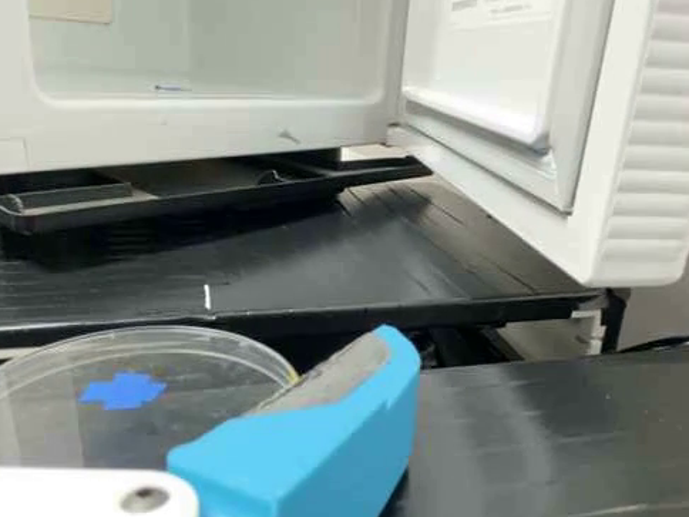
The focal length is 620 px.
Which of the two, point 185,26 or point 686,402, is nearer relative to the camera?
point 686,402

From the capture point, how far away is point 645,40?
7.58 inches

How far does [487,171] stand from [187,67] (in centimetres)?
45.3

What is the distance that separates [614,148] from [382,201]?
267mm

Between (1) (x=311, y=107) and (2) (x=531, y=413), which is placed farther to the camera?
(1) (x=311, y=107)

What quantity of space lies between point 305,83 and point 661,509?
0.464m

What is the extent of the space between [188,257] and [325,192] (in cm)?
13.0

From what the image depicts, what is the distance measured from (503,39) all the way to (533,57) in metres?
0.038

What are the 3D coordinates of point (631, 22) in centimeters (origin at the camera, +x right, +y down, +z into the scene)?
(9.0, -7.4, 19.8)

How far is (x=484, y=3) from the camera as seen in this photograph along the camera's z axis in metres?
0.319

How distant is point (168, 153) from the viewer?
37.5cm

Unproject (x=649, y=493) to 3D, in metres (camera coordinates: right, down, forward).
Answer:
(0.078, 0.060, 0.159)

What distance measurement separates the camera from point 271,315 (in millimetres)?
267

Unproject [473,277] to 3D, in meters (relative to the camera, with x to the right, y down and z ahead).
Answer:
(0.066, 0.010, 0.319)

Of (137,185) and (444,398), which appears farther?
(137,185)

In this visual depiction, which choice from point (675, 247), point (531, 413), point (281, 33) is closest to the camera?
point (531, 413)

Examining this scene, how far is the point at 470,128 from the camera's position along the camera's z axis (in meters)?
0.326

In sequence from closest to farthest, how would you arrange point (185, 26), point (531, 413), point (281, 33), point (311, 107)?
point (531, 413) → point (311, 107) → point (281, 33) → point (185, 26)

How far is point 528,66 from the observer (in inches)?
10.39

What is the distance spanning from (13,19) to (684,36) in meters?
0.283

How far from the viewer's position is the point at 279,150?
43.8 centimetres

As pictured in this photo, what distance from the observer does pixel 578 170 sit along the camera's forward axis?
0.744 feet

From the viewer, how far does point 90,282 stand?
29.1 cm
